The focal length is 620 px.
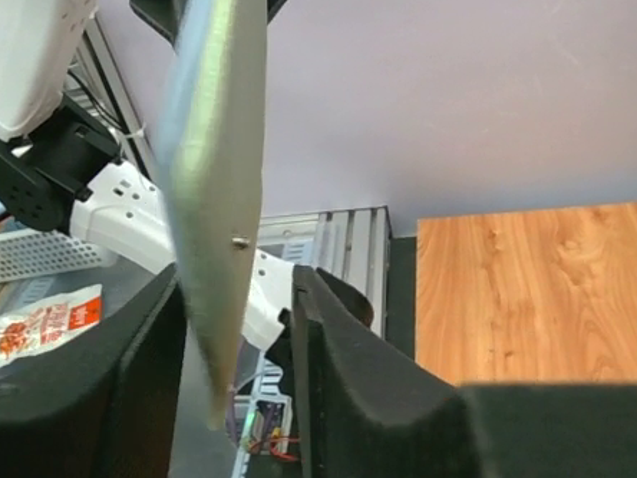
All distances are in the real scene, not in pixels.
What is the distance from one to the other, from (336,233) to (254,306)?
0.32 metres

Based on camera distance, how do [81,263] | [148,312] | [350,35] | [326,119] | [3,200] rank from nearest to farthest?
[148,312] < [3,200] < [350,35] < [326,119] < [81,263]

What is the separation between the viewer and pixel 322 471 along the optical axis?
0.07 meters

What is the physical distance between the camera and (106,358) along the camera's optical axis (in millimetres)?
86

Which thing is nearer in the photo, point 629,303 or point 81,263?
point 629,303

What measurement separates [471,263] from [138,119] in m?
0.44

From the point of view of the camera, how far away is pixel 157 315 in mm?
106

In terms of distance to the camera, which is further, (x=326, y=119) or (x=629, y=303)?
(x=326, y=119)

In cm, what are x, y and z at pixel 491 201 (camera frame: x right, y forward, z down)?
(21.4, 78.9, -4.8)

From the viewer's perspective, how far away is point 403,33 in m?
0.67

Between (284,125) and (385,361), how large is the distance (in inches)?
27.10

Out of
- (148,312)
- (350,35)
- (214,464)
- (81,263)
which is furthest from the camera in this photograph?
(81,263)

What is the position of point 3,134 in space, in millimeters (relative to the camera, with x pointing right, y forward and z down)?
(-237, 441, -79)

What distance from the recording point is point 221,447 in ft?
1.92

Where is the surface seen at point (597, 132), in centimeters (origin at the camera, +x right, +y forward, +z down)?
(31.1, 71.2, -12.0)

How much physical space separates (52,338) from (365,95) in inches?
18.71

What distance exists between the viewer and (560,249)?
0.70 meters

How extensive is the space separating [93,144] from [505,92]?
0.45 metres

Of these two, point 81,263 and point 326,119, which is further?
point 81,263

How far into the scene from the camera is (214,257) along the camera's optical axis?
11.6cm

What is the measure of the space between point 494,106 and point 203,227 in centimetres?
65.4

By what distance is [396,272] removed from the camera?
739mm

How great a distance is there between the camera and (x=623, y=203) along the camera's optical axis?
30.02 inches
